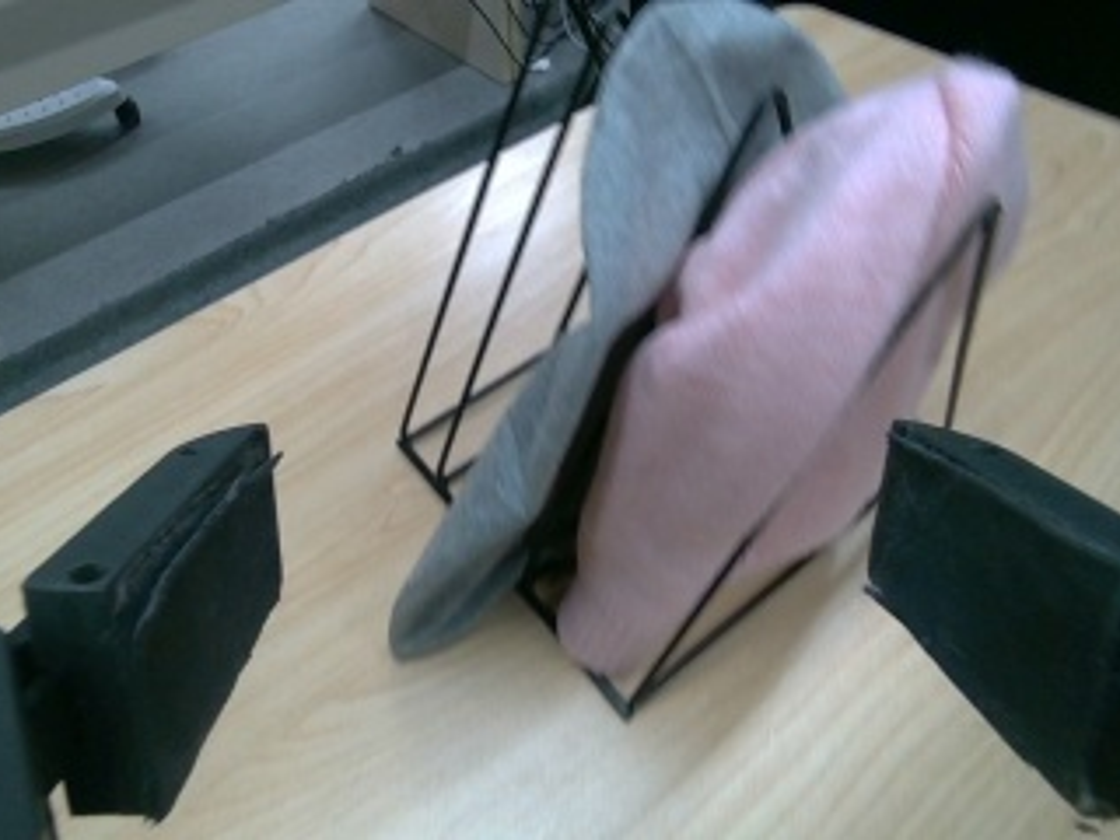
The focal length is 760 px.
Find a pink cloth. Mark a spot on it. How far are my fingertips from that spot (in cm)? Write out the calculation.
Where the fingertips would meet: at (559, 470), depth ≈ 11.4 cm
Pink cloth: at (768, 379), depth ≈ 16.8 cm
Ahead = object depth - fingertip depth = 16.8 - 11.4 = 5.4 cm
Right of the fingertips ≈ 5.1 cm
Down from the fingertips ≈ -1.6 cm
Total distance = √(ahead² + right² + down²) = √(5.4² + 5.1² + (-1.6)²) = 7.6 cm
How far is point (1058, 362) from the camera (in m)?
0.36
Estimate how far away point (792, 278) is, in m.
0.16
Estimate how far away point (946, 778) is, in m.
0.26
